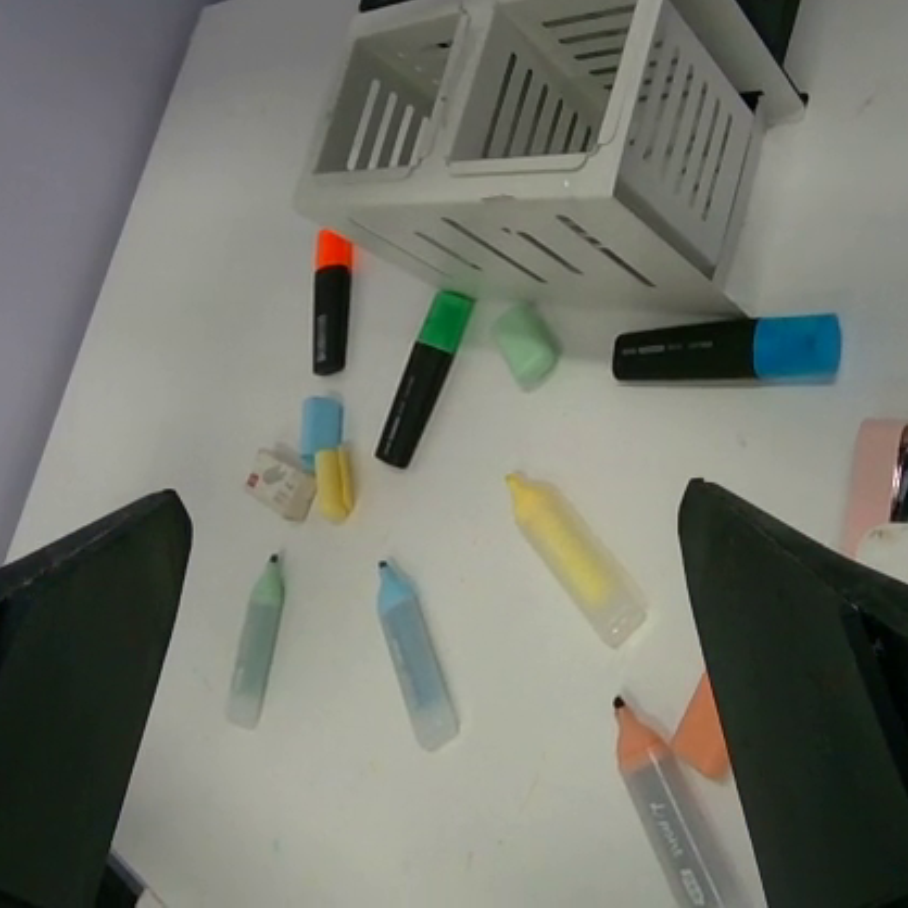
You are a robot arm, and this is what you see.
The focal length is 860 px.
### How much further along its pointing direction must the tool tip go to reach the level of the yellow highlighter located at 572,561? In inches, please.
approx. 4.5 in

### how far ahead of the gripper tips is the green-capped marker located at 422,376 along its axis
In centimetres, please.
approx. 24.3 cm

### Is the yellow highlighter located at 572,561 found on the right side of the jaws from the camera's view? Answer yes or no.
yes

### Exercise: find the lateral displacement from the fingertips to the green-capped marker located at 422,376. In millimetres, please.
17 mm to the left

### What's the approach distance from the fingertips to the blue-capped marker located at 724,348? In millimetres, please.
approx. 176 mm

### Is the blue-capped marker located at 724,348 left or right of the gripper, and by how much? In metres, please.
0.121 m to the right

